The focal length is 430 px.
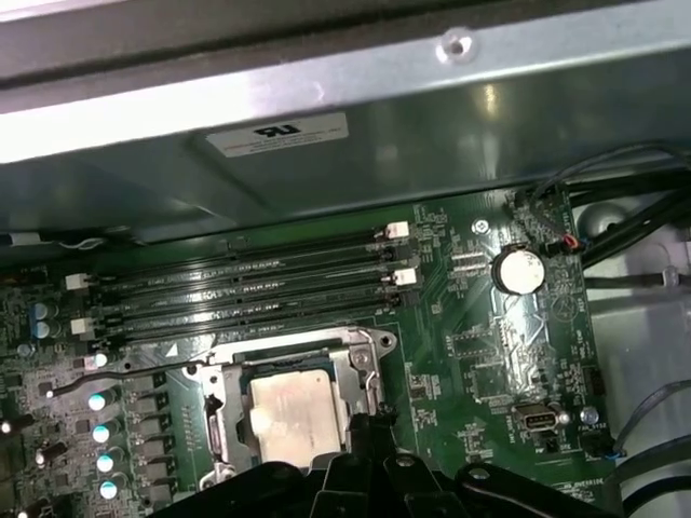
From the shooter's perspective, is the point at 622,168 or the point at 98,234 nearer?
the point at 98,234

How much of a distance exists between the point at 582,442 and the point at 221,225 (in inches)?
7.81

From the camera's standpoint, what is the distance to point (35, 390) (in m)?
0.214

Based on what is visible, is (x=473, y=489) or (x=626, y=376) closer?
(x=473, y=489)

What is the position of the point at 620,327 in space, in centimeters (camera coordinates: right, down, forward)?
(14.0, 3.2, 21.5)

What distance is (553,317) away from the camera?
20.3cm

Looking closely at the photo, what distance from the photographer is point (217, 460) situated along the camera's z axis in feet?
0.663

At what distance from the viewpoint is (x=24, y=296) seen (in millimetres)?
215

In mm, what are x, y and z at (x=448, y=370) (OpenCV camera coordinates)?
(50, 51, 204)

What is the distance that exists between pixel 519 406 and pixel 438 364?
43mm

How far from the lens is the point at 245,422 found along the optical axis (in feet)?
0.655

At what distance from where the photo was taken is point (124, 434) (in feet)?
0.690

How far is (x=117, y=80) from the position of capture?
2.26 inches

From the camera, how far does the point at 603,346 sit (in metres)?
0.215

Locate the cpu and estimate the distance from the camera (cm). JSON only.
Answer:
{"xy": [294, 414], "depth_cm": 19.9}

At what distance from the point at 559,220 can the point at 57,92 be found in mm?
204

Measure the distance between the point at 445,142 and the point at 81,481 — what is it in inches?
9.15

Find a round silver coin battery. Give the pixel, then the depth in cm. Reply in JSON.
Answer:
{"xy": [517, 271], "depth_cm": 19.9}
